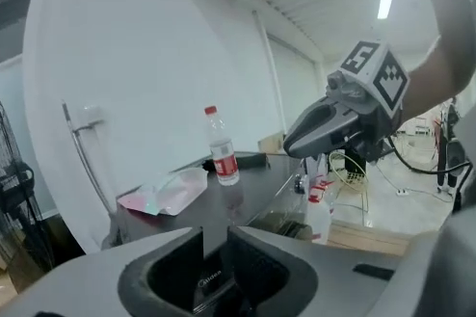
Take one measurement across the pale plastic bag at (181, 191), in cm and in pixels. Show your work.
Real size ≈ 22.4 cm
Edges: (134, 209), (207, 182)
Apparent size = sqrt((207 - 134)^2 + (209 - 182)^2) = 78 px
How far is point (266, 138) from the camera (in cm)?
163.6
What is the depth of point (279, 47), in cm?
211.5
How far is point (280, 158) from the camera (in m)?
0.512
